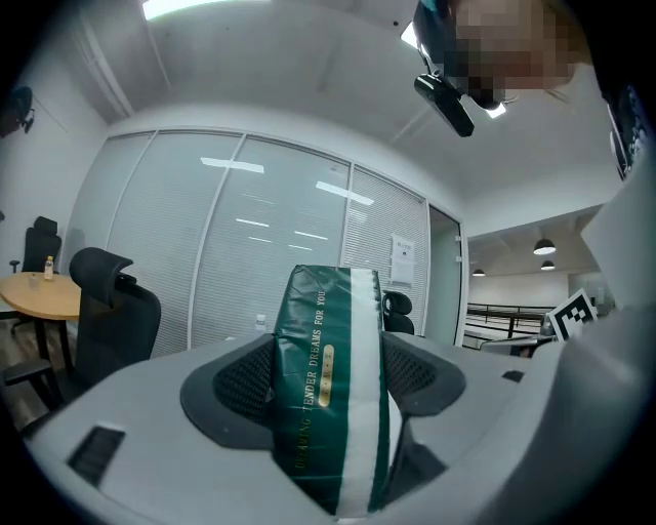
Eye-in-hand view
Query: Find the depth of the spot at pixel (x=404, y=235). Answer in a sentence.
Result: The spot at pixel (x=404, y=235) sits about 1.49 metres away.
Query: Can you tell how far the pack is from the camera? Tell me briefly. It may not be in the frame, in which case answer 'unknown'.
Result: Close to 0.06 metres.
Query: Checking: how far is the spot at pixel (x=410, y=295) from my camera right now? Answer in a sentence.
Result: I'd estimate 1.43 metres.
